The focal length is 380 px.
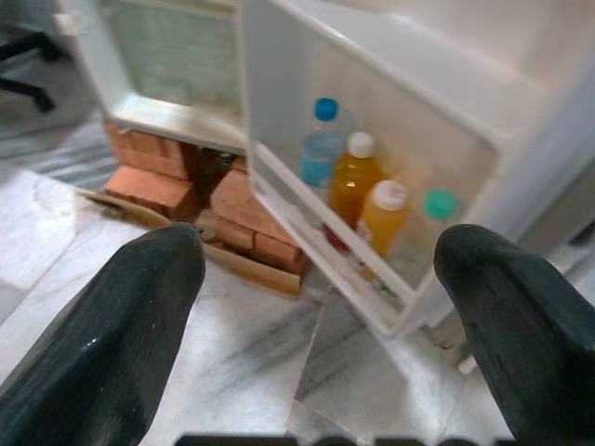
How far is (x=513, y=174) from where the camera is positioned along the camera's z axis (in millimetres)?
279

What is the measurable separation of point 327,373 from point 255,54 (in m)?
0.608

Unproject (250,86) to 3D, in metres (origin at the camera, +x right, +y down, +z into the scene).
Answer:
(-0.061, -0.181, 0.493)

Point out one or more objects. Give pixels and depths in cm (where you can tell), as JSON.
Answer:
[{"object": "blue-capped water bottle", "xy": [323, 144]}, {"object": "green-capped bottle", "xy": [439, 204], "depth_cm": 40.0}]

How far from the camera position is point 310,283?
34.63 inches

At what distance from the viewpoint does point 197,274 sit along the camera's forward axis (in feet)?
0.322

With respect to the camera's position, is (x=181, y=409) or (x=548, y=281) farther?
(x=181, y=409)

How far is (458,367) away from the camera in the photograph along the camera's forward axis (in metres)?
0.777

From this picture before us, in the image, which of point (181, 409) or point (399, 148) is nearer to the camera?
point (399, 148)

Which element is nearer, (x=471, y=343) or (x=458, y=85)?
(x=471, y=343)

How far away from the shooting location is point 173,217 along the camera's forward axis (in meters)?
0.942

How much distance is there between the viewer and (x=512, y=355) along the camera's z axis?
0.233 ft

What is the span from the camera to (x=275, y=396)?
2.416 feet

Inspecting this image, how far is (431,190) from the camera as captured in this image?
16.99 inches

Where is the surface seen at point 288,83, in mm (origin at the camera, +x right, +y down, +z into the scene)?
(-11, -188, 499)

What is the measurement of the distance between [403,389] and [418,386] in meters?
0.034

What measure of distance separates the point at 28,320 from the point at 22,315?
0.018m

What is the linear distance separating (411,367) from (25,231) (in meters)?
0.967
